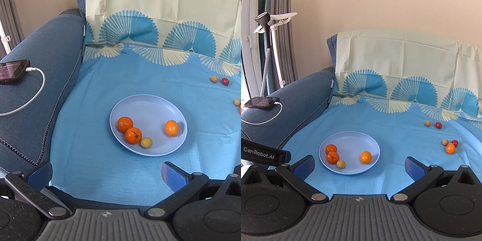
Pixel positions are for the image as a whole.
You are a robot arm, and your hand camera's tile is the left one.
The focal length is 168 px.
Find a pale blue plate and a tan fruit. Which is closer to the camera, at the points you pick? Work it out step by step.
Pale blue plate: pixel (149, 102), depth ≈ 46.2 cm
Tan fruit: pixel (213, 79), depth ≈ 53.9 cm
Depths: 46.2 < 53.9
Closer to the camera: pale blue plate
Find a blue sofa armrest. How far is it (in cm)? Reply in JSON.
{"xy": [22, 97], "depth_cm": 29.3}
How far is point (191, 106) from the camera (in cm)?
46.7
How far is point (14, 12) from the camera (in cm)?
73.3
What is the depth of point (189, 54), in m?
0.625
